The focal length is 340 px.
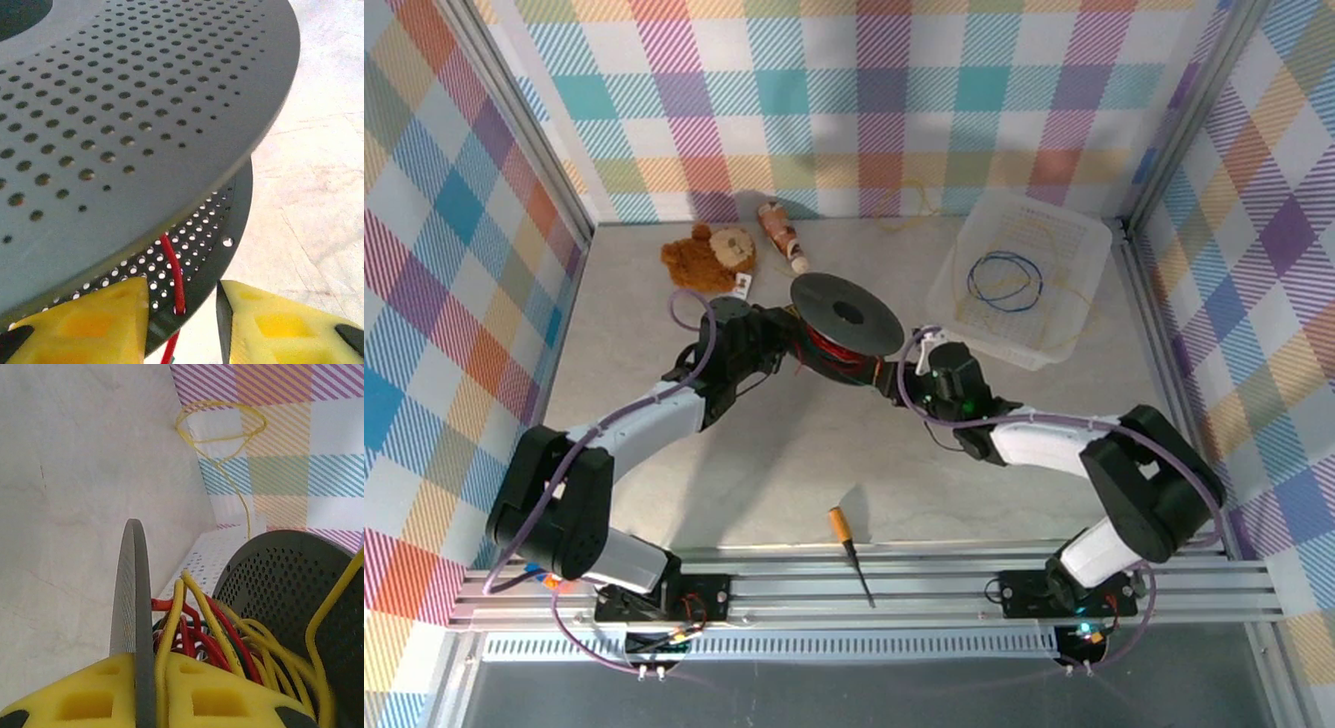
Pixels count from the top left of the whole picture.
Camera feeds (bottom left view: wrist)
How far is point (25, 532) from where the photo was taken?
0.24 metres

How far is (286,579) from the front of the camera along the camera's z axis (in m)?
0.16

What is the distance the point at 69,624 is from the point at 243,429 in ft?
1.17

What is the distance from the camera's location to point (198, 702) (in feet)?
0.23

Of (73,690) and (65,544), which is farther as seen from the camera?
(65,544)

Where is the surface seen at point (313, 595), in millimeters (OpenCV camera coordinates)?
(52, 19, 141)

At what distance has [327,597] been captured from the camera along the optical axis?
0.13 metres

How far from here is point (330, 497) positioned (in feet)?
1.84

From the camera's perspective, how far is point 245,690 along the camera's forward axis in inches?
2.81

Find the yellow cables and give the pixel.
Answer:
(172, 627)

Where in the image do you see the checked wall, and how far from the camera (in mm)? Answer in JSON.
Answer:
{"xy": [327, 435], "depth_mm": 468}

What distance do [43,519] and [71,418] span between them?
0.09 metres

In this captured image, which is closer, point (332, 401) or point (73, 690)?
point (73, 690)

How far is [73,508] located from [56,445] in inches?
2.13

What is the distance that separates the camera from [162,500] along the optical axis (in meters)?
0.45

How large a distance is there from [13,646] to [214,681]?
21.2 centimetres

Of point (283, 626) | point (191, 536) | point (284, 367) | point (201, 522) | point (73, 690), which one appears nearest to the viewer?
point (73, 690)

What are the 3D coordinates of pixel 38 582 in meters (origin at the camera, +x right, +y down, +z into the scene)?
(-0.110, 0.028, 0.255)

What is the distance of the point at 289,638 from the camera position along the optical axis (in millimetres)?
155
